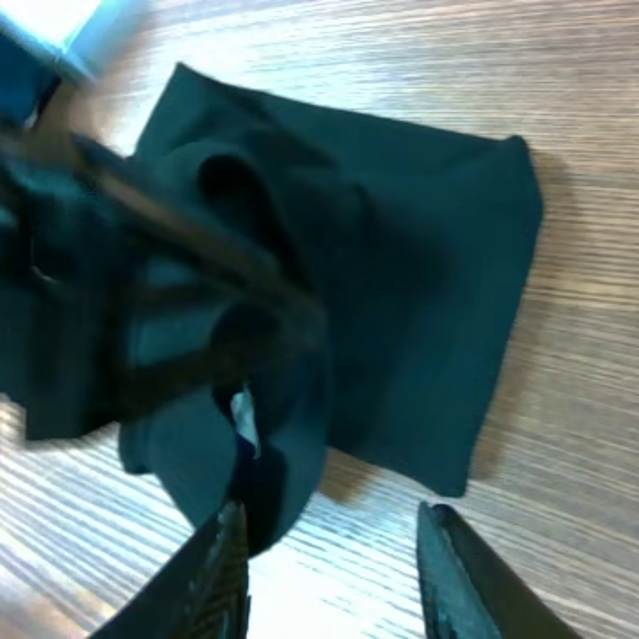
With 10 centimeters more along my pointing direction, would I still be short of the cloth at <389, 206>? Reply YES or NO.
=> YES.
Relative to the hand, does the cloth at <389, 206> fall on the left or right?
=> Right!
